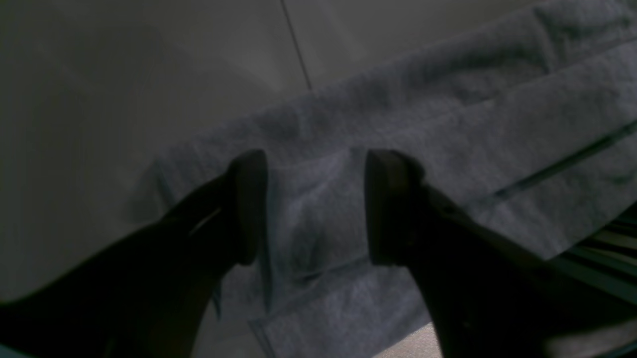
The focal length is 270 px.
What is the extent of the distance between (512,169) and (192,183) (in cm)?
22.2

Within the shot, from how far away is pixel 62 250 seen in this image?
0.150 m

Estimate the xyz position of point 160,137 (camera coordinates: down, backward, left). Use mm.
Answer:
(-25, -156, 94)

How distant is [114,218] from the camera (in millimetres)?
154

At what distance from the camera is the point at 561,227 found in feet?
0.711

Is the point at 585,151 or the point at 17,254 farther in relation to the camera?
the point at 585,151

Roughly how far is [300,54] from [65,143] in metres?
0.142

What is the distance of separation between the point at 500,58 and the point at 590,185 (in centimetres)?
12.7

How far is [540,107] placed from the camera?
20.4 centimetres

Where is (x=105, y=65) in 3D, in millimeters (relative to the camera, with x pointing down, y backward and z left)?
(-64, -147, 120)

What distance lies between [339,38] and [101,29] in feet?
0.443

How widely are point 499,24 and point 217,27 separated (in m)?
0.194

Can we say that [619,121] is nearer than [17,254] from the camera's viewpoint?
No

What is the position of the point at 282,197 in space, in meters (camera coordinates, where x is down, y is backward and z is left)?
(0.010, -0.171, 0.026)

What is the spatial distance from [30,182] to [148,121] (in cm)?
7.0

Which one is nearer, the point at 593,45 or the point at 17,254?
the point at 17,254

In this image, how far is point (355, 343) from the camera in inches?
7.45

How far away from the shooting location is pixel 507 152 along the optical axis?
0.656ft

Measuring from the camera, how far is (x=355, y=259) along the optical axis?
0.182m

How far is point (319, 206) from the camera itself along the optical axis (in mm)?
174

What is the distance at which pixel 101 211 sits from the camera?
153 mm
